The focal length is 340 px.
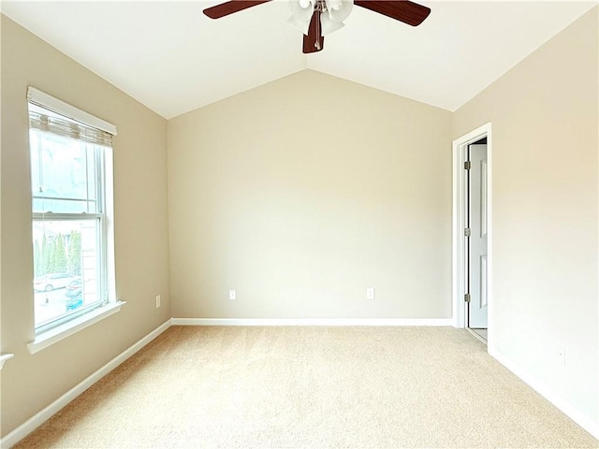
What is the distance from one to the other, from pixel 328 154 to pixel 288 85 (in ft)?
2.93

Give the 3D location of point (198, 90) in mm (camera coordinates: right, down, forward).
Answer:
(-1021, -1363, 3418)

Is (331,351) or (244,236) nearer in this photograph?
(331,351)

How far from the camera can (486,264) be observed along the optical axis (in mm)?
3662

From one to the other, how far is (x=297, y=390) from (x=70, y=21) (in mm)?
2783

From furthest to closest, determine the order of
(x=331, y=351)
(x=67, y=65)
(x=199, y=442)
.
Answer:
(x=331, y=351) → (x=67, y=65) → (x=199, y=442)

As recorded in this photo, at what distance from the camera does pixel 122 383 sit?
2.50 meters

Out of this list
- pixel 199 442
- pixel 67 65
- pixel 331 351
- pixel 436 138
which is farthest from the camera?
pixel 436 138

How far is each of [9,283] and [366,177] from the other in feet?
10.3

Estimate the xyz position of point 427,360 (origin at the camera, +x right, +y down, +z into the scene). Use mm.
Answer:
(1096, 1168, 2889)

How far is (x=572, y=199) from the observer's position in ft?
6.56

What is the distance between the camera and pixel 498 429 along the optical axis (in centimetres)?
194

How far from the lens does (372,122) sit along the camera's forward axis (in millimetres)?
3748

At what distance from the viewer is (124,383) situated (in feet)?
8.21

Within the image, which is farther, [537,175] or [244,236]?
[244,236]

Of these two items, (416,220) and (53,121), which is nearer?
(53,121)

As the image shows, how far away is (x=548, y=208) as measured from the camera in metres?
2.20

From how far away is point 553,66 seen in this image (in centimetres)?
214

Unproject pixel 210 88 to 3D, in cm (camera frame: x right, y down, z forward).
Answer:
(-92, -140, 346)

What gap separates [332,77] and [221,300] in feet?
9.23

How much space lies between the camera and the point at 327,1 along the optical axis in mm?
1533

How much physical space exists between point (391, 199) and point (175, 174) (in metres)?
2.45

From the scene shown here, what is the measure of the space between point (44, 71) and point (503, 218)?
11.2ft
